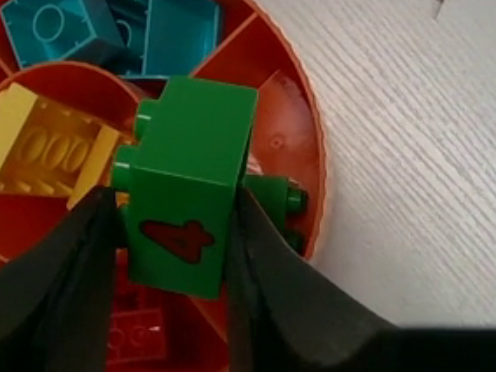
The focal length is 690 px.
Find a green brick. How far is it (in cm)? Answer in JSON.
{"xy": [187, 184], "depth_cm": 12.7}
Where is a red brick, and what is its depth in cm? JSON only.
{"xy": [135, 330], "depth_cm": 22.7}
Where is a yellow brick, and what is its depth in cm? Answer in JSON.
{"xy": [41, 149], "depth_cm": 20.5}
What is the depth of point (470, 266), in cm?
27.5
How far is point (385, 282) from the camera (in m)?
0.282
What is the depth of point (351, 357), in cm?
4.2
